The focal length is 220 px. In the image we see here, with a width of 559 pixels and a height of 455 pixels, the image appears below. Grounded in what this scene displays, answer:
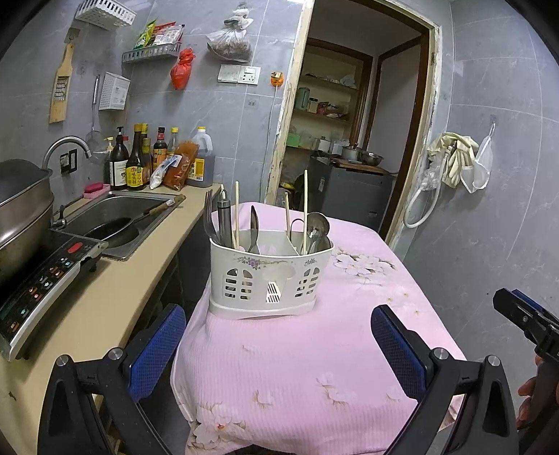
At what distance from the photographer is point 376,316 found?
98 millimetres

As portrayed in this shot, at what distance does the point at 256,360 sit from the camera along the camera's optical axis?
249 mm

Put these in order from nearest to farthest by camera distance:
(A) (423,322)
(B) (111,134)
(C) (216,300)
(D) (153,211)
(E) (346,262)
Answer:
(C) (216,300)
(A) (423,322)
(E) (346,262)
(D) (153,211)
(B) (111,134)

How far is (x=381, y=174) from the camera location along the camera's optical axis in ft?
4.642

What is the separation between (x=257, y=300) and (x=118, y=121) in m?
1.012

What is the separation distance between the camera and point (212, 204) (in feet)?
1.018

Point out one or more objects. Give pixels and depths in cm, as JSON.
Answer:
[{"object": "utensil caddy", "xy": [269, 277], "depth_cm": 30.6}, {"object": "counter", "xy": [112, 299], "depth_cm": 28.6}]

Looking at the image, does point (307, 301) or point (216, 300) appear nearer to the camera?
point (216, 300)

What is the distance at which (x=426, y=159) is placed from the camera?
956 millimetres

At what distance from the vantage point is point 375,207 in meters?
1.504

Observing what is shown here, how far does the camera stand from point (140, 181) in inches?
29.53

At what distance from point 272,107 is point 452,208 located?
0.960 m

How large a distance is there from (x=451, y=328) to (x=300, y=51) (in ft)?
4.609

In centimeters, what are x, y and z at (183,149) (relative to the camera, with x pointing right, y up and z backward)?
(-39.2, 32.8, -82.0)

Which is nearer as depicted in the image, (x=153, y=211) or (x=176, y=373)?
(x=176, y=373)

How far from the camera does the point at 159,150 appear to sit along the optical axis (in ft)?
2.749

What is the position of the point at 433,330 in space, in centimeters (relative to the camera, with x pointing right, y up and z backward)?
(32.3, -20.7, -34.5)

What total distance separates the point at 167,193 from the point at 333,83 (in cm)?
200.9
